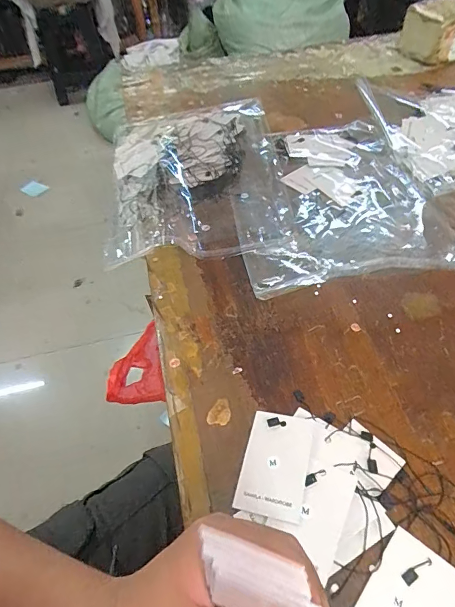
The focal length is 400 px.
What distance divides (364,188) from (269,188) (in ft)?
0.419

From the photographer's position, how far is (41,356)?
127.6cm

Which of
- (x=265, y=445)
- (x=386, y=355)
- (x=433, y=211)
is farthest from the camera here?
(x=433, y=211)

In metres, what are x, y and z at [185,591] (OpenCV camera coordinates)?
(-0.022, 0.148, 0.206)

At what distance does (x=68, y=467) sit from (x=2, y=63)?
198.3cm

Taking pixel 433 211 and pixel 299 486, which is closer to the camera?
pixel 299 486

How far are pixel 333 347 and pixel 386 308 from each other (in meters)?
0.079

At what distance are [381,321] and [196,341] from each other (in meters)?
0.189

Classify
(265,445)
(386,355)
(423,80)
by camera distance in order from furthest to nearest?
1. (423,80)
2. (386,355)
3. (265,445)

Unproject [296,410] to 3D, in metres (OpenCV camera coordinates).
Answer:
(0.060, 0.093, 0.348)

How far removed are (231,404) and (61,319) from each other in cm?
125.6

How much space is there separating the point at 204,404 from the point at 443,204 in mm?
403

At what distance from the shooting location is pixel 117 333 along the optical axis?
4.424 ft

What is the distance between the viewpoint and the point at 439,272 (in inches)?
17.62

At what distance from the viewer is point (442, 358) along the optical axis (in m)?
0.378

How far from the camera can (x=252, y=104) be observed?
25.03 inches

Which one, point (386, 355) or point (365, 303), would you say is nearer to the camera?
point (386, 355)

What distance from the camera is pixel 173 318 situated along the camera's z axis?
1.378ft

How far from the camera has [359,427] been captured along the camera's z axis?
33.8 cm

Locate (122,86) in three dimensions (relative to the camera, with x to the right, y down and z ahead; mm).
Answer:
(-199, -413, 762)

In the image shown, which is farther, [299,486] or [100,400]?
[100,400]

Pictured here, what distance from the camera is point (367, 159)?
0.577 m

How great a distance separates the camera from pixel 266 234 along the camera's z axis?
488 mm
